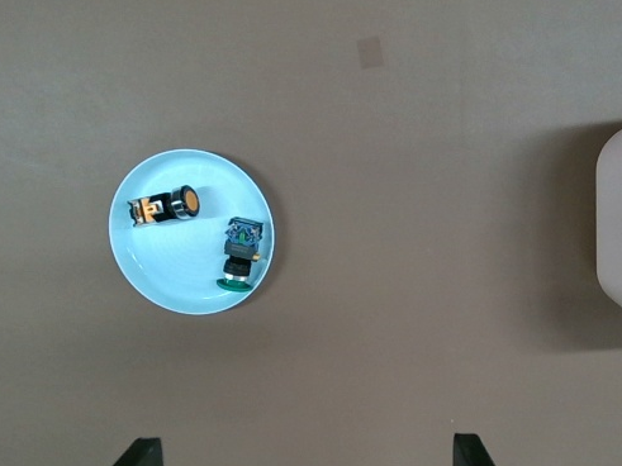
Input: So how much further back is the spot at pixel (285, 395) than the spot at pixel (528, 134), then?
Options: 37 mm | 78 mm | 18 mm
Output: 78 mm
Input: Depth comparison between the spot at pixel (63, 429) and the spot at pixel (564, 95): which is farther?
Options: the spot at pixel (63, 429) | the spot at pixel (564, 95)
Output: the spot at pixel (63, 429)
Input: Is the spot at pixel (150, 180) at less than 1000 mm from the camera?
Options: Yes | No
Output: Yes
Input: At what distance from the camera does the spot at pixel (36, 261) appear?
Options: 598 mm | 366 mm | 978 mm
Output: 598 mm
